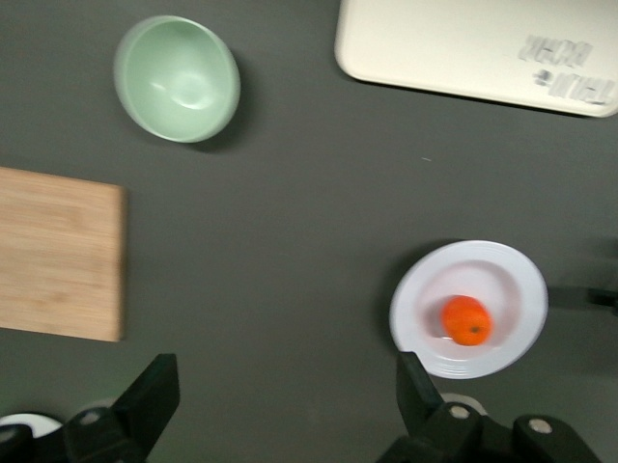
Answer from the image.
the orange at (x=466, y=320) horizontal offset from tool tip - right by 22 centimetres
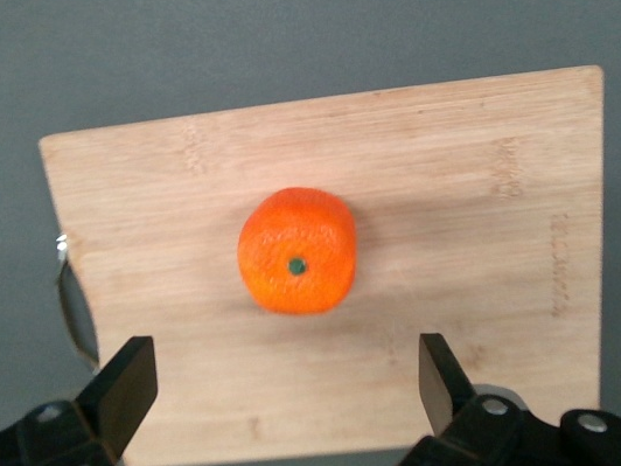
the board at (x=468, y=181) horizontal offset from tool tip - right by 10 centimetres
